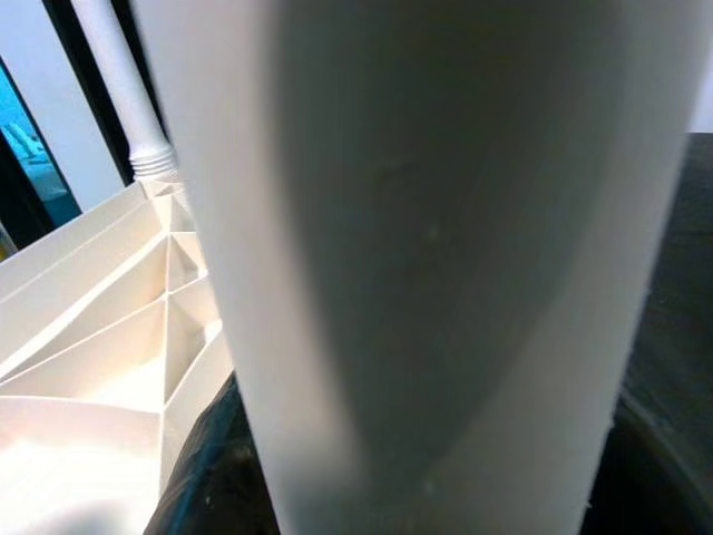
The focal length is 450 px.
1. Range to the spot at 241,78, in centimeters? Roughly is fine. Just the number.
4
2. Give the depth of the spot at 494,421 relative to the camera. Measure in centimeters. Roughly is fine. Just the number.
5
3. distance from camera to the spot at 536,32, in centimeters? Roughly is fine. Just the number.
4
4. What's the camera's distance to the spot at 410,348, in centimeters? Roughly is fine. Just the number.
5
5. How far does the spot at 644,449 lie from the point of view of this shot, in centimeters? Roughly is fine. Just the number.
6
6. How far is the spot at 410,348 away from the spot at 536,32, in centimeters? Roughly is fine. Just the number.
3
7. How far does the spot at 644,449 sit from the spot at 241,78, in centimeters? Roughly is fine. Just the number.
7
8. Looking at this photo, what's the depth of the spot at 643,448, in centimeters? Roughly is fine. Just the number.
6
